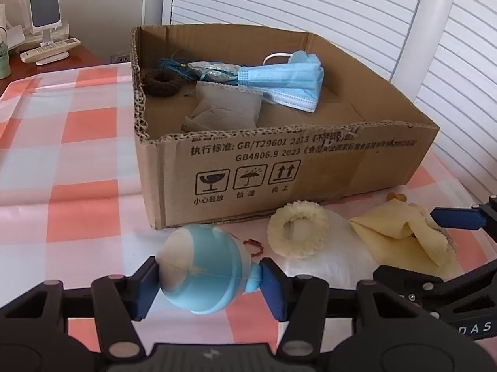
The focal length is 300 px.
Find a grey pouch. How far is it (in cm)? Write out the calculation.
Pixel: (226, 107)
Endpoints: (197, 106), (258, 116)
Size in pixels = √((258 - 197)² + (116 - 106)²) = 62 px
Physical size ≈ 5.3 cm
Depth = focal length · physical size / size in pixels = 300 · 5.3 / 62 = 25.6 cm
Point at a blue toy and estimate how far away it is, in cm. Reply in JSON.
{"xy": [206, 267], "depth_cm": 11.5}
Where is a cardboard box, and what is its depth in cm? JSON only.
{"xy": [367, 139], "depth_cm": 17.9}
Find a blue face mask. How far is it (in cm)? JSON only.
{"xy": [292, 84], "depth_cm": 26.6}
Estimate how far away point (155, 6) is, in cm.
80.3
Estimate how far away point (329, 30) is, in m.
0.466
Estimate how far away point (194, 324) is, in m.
0.154
